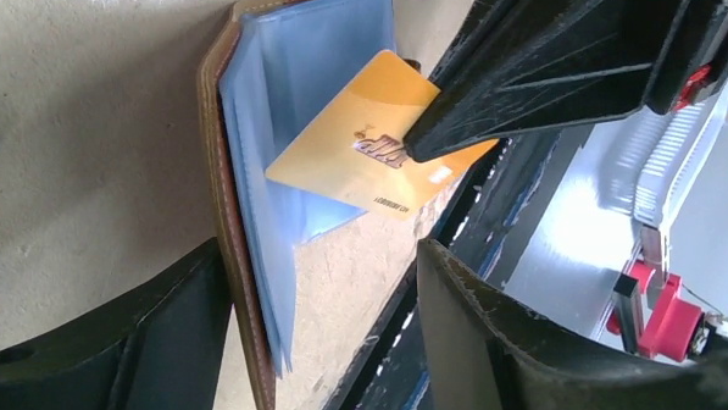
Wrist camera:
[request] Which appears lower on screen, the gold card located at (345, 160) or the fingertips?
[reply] The fingertips.
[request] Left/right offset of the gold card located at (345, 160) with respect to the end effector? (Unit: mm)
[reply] Right: 6 mm.
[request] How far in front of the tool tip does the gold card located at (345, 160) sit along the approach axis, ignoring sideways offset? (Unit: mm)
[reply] 36 mm.
